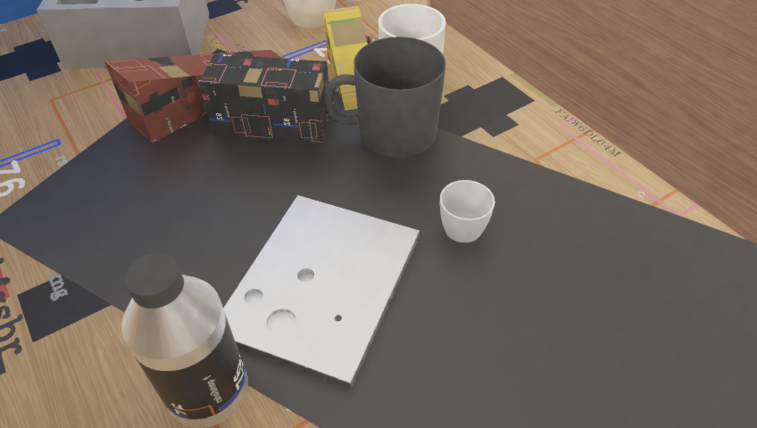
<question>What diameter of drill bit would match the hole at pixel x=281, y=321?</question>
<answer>2.3 centimetres.</answer>
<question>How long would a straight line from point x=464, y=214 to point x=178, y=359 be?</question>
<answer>29.3 centimetres.</answer>
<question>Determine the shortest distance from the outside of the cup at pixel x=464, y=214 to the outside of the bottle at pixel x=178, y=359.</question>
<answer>20.3 centimetres.</answer>
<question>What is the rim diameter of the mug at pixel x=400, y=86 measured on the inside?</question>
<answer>8.5 centimetres.</answer>
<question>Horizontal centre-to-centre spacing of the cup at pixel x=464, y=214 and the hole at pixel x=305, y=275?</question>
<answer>15.0 centimetres.</answer>
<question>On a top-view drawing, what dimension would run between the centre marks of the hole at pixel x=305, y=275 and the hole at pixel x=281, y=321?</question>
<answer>4.7 centimetres.</answer>
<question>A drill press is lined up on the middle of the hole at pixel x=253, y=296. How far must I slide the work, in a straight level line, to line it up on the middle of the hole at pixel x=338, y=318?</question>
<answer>7.3 centimetres.</answer>
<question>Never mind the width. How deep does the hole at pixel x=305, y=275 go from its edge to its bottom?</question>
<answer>0.7 centimetres.</answer>
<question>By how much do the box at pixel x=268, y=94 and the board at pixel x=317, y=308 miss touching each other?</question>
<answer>8.3 centimetres.</answer>
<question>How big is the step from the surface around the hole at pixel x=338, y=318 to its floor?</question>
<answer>0.8 centimetres.</answer>
